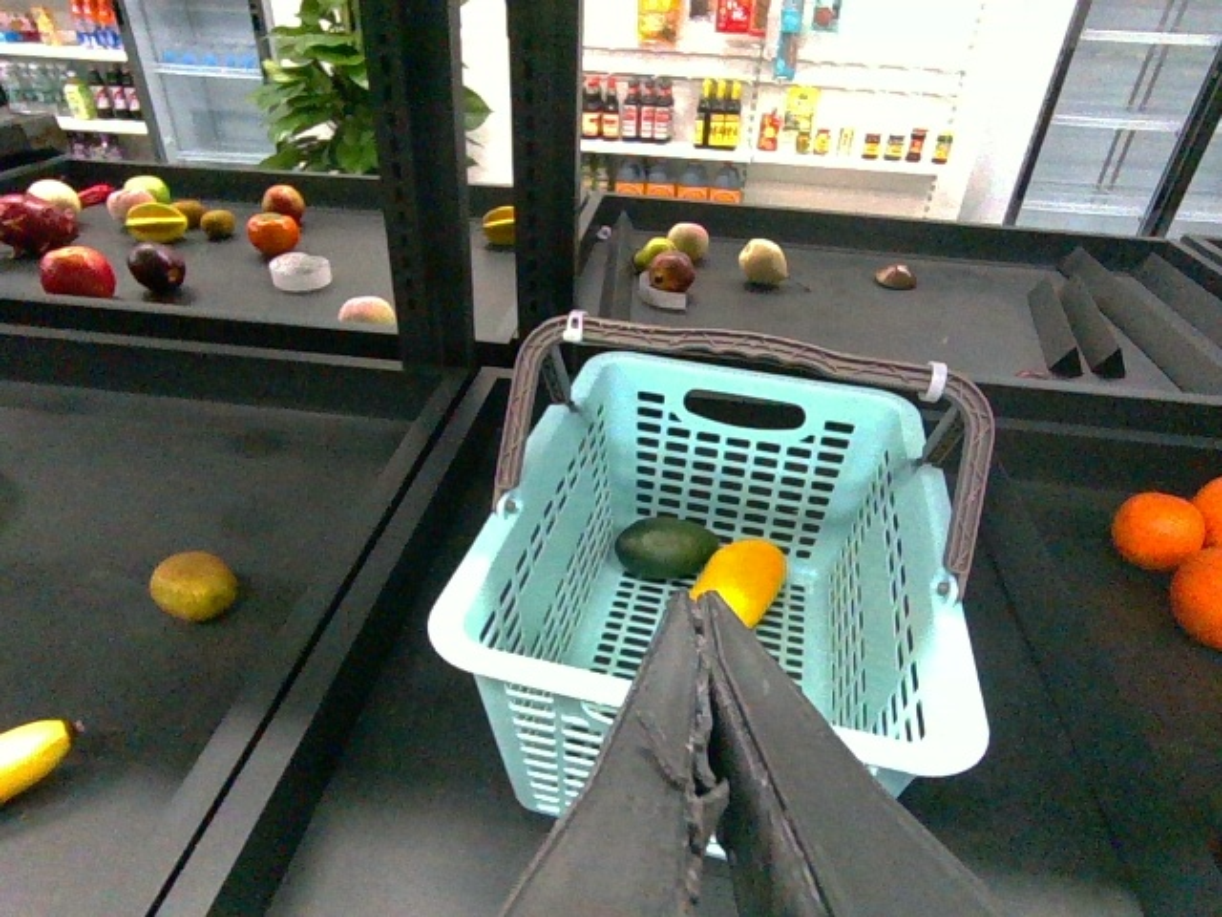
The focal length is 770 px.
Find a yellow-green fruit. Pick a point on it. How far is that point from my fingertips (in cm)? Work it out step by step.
Where the fingertips would meet: at (687, 607), depth ≈ 10.2 cm
Yellow-green fruit: at (197, 587), depth ≈ 66.0 cm
Forward = object depth - fingertip depth = 66.0 - 10.2 = 55.8 cm
Right of the fingertips ≈ -37.0 cm
Down from the fingertips ≈ 8.5 cm
Total distance = √(forward² + right² + down²) = √(55.8² + (-37.0)² + 8.5²) = 67.5 cm
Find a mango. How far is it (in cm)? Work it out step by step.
Position in the image: (739, 575)
Edge pixels: (711, 557), (775, 596)
Size in pixels = √((775 - 711)² + (596 - 557)²) = 75 px
Real size ≈ 6.6 cm
Depth = focal length · real size / size in pixels = 770 · 6.6 / 75 = 67.8 cm
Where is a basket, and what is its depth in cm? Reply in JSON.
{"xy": [898, 709], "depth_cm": 45.9}
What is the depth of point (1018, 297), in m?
1.462
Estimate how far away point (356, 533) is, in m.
0.671
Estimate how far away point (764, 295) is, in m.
1.389
